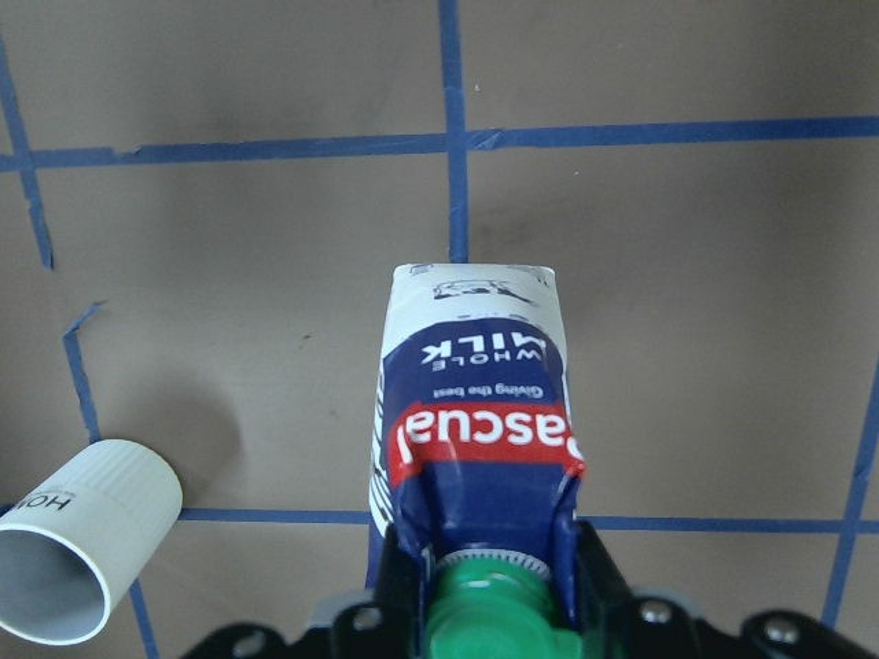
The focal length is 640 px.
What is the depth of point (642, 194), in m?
0.332
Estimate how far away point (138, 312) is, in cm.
38.3
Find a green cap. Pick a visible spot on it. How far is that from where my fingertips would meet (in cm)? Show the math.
Where the fingertips would meet: at (489, 559), depth: about 16.0 cm
Green cap: at (492, 607), depth: about 13.3 cm
Forward = object depth - fingertip depth = 13.3 - 16.0 = -2.7 cm
Right of the fingertips: about -0.1 cm
Down from the fingertips: about 0.0 cm
Distance = sqrt(forward^2 + right^2 + down^2) = sqrt((-2.7)^2 + (-0.1)^2 + 0.0^2) = 2.7 cm
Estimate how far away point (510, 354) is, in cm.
16.9
